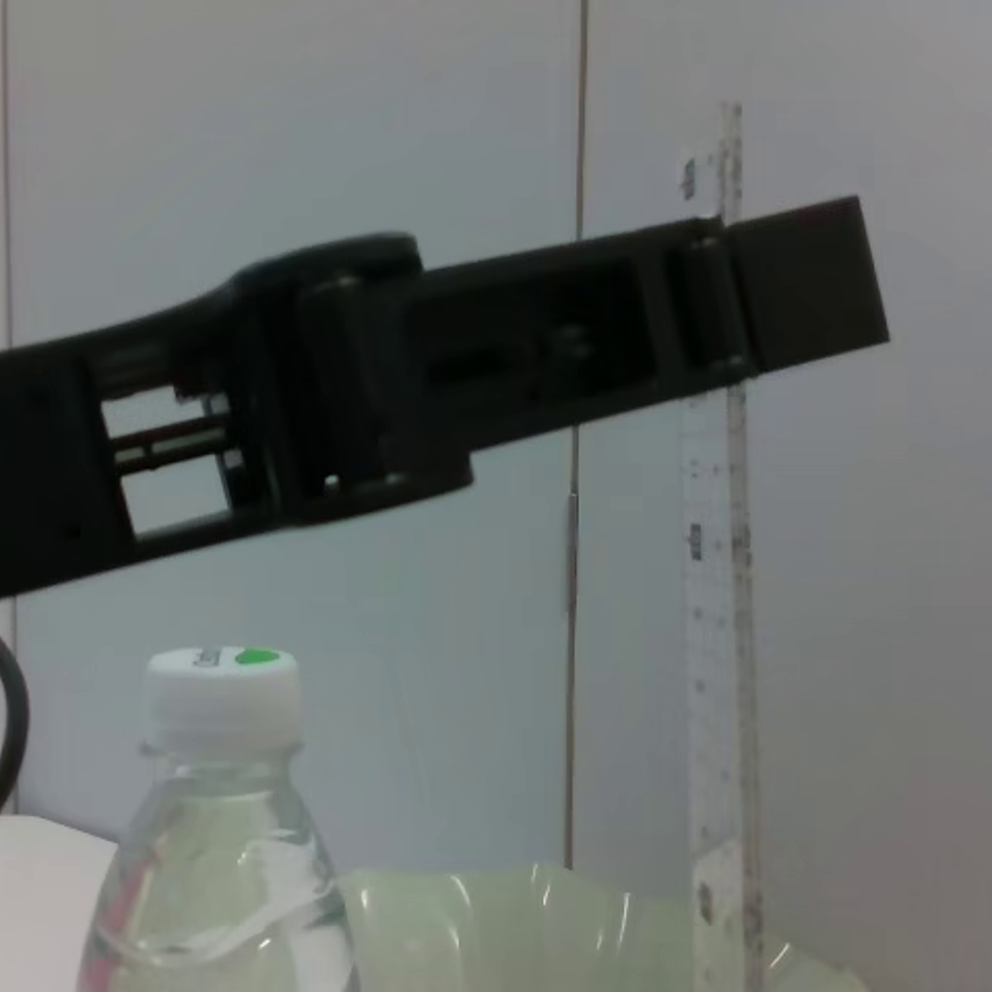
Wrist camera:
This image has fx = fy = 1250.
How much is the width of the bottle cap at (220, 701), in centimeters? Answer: 3.1 cm.
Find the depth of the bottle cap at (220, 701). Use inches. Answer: 9.8 in.
